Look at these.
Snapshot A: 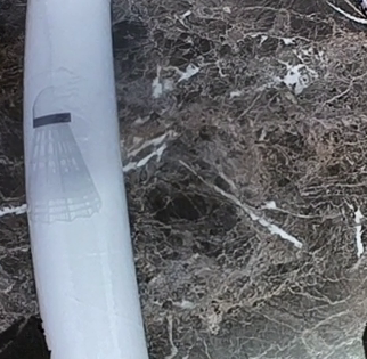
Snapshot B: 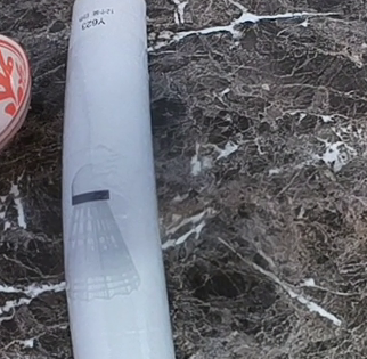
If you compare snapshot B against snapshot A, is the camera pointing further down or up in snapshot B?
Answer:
Up.
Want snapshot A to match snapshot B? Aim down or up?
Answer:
Up.
